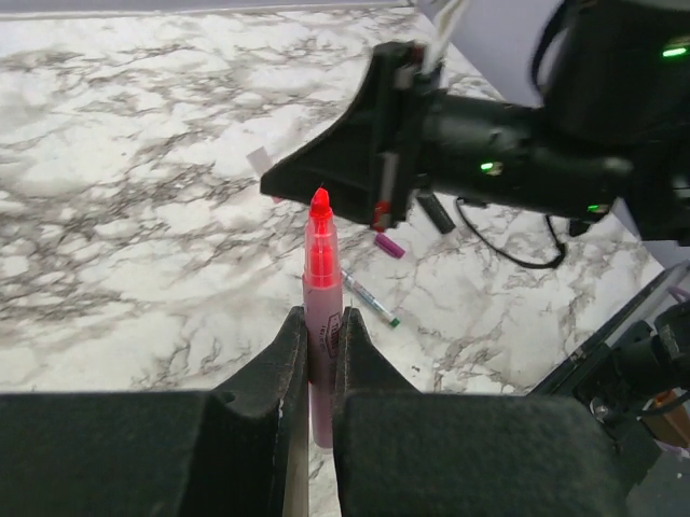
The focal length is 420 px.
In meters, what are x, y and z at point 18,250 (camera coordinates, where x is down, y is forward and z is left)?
(-0.012, 0.382, 0.302)

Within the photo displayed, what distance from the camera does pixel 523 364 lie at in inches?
19.76

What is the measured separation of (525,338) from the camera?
1.719 feet

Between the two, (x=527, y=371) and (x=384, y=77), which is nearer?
(x=384, y=77)

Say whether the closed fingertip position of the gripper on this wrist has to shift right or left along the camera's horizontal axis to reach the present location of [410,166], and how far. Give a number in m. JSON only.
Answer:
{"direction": "right", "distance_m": 0.040}

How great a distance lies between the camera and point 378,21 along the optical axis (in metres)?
0.81

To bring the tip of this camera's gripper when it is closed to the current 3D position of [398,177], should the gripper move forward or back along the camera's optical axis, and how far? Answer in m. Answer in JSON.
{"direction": "forward", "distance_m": 0.082}

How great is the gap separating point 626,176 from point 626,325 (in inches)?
19.19

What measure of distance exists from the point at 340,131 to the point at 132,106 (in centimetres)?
38.5

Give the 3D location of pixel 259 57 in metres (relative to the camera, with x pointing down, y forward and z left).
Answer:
(-0.314, 0.638, 0.136)

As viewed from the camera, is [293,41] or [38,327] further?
[293,41]

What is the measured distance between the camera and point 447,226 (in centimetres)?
56.5

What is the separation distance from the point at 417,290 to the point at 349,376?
430mm

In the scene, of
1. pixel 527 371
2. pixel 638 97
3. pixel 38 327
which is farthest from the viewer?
pixel 527 371

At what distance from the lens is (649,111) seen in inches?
6.89

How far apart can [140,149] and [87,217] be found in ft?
0.35

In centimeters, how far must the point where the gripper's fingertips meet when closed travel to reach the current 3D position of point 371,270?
35.3

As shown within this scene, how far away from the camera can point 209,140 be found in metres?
0.52

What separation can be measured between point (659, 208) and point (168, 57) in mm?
599

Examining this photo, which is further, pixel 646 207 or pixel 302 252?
pixel 302 252

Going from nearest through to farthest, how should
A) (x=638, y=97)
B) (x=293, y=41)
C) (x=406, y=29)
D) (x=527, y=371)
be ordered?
1. (x=638, y=97)
2. (x=527, y=371)
3. (x=293, y=41)
4. (x=406, y=29)

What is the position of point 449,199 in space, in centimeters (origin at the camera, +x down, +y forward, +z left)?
(-9.2, 60.9, -14.5)

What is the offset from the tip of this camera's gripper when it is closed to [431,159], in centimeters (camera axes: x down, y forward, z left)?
(-7.5, 7.9, -5.2)

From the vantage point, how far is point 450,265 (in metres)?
0.55

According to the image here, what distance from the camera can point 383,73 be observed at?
215 millimetres

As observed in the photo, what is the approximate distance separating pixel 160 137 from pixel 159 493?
1.775ft

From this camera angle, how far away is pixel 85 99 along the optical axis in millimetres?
493
